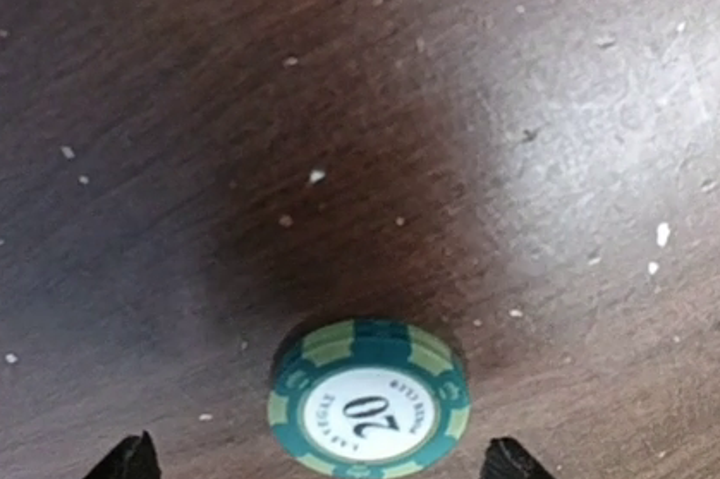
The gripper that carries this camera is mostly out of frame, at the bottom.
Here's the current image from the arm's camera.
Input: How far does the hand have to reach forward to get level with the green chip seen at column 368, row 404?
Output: 0.014m
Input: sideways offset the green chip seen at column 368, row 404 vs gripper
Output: right by 0.010m
